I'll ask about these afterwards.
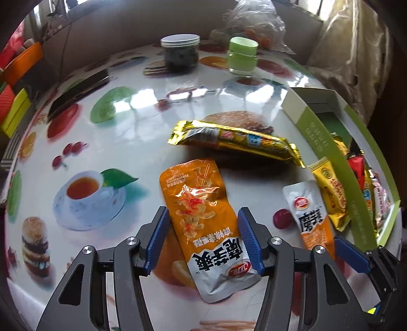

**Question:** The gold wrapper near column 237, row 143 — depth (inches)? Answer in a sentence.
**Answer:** Along the camera's viewing axis, the gold wrapper near column 237, row 143 is 5.4in out.

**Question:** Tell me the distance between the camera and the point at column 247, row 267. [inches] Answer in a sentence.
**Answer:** Relative to the camera, the point at column 247, row 267 sits at a depth of 4.0in.

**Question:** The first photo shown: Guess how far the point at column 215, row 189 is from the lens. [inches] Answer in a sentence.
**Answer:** The distance between the lens and the point at column 215, row 189 is 5.0in.

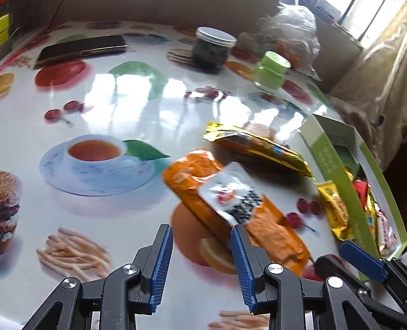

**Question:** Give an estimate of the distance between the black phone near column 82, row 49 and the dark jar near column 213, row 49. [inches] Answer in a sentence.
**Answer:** The straight-line distance between the black phone near column 82, row 49 and the dark jar near column 213, row 49 is 8.8in.

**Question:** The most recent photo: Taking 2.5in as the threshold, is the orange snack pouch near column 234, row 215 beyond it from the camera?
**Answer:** Yes.

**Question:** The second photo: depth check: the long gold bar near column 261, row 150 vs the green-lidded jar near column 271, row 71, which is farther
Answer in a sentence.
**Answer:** Of the pair the long gold bar near column 261, row 150 and the green-lidded jar near column 271, row 71, the one farther out is the green-lidded jar.

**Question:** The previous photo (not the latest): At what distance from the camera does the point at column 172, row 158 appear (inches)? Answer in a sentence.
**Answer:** The point at column 172, row 158 appears at a camera distance of 5.9in.

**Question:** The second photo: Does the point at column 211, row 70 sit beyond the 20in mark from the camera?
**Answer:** No.

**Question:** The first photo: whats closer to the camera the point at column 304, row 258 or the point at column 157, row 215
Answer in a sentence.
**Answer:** In the comparison between the point at column 304, row 258 and the point at column 157, row 215, the closer to the camera is the point at column 304, row 258.

